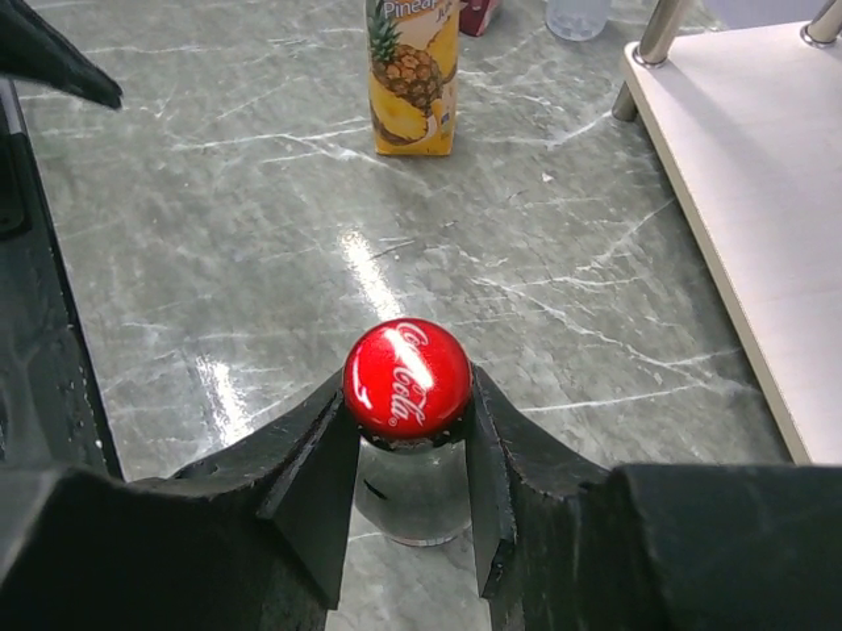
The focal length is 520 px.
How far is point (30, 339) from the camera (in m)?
0.41
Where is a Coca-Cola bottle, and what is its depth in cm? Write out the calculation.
Position in the image: (408, 368)
Opposite edges: (361, 431), (463, 431)
Apparent span = 463 - 361 = 102 px
Real span: about 2.2 cm
Depth = focal length * real span / apparent span = 520 * 2.2 / 102 = 11.2 cm
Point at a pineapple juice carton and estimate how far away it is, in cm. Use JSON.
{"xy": [413, 33], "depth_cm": 36.1}
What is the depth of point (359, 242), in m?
0.45
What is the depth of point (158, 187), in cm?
47.0
